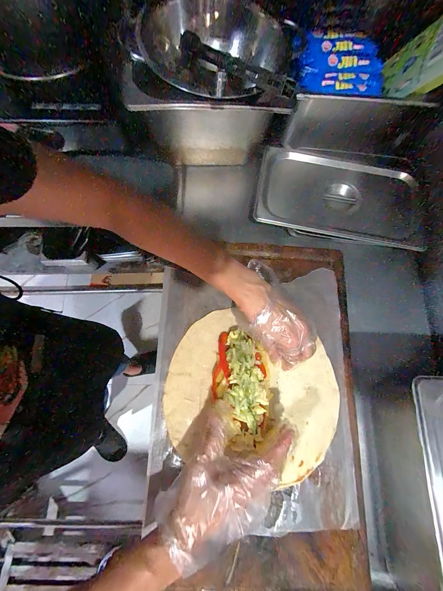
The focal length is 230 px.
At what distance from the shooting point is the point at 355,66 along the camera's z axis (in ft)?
1.314

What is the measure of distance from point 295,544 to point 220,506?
16.3 centimetres

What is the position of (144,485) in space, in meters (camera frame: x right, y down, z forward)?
(-0.342, 0.841, 1.019)

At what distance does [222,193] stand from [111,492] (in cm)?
130.4

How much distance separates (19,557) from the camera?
31.33 inches

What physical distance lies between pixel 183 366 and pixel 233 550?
0.243 metres

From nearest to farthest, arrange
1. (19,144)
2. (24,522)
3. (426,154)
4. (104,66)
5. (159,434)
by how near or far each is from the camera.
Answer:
(159,434) < (104,66) < (426,154) < (19,144) < (24,522)

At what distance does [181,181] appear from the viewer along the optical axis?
51.1cm

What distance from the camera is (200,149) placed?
17.24 inches

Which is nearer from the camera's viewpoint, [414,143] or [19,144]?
[414,143]

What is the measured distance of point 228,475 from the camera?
0.249 metres

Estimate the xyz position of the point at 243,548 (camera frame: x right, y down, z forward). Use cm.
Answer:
(2.9, 33.4, 30.4)

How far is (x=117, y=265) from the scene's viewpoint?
1.054 m

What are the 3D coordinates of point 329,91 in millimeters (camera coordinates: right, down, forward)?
(181, -342, 386)

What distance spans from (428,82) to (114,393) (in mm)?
1392

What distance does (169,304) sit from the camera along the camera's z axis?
0.378 metres

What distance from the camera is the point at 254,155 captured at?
18.48 inches

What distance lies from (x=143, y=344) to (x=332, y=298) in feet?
3.382

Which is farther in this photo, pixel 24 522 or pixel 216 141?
pixel 24 522

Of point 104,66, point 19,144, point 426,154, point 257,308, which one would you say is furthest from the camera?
point 19,144

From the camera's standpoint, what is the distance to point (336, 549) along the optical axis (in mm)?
311

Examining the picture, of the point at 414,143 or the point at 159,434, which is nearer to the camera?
the point at 159,434

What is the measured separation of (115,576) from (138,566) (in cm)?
2.3
